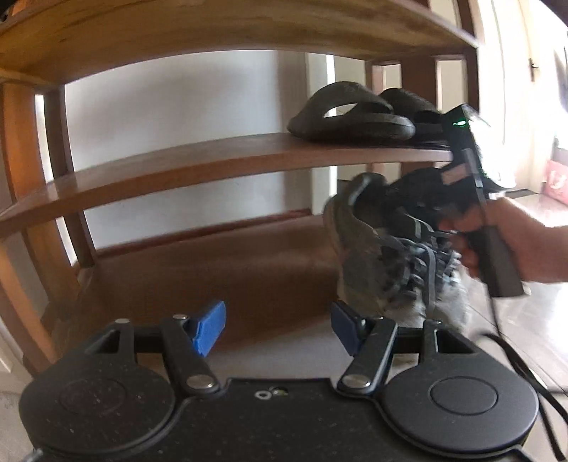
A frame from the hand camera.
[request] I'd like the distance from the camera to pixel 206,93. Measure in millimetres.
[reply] The depth is 483 millimetres.
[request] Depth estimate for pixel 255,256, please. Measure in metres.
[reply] I'd estimate 0.440 metres.
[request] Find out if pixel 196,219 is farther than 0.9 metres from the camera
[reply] no
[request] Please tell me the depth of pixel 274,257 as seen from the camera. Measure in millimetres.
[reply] Pixel 274,257 sits about 431 millimetres away.
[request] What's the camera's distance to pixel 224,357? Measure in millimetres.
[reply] 264 millimetres, roughly.
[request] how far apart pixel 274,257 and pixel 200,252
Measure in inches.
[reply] roughly 5.3 inches
